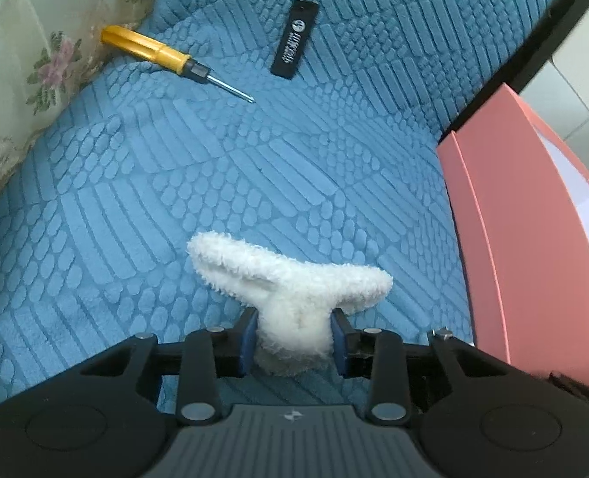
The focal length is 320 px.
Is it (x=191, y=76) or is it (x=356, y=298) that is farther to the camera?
(x=191, y=76)

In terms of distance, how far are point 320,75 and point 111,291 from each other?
0.918 ft

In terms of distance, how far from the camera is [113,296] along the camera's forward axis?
146mm

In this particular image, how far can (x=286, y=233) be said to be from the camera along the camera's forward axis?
20.7 cm

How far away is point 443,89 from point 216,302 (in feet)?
1.03

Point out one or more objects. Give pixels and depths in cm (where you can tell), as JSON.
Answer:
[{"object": "black rectangular stick", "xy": [295, 39], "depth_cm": 26.8}, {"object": "yellow-handled screwdriver", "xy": [165, 57], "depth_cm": 22.8}, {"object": "floral cloth", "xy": [14, 77]}, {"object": "blue quilted cushion", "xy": [208, 176], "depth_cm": 20.5}, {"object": "pink box", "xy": [532, 237], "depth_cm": 20.3}]

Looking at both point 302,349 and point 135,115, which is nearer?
point 302,349

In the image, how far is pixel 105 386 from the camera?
0.200 ft

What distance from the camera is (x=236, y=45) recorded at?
0.28 m

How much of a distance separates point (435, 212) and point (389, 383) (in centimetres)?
24.7

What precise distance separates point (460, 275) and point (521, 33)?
0.27 meters

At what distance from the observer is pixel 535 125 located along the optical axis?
0.919ft

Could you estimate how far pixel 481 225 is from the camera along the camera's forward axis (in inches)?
10.21

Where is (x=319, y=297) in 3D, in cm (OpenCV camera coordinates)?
(1.1, 2.7, 14.7)

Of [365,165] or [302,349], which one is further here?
[365,165]

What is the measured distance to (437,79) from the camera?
29.1cm

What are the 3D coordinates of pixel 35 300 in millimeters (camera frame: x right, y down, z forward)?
(-135, 32, 125)

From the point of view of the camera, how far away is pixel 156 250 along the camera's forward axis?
0.17 meters
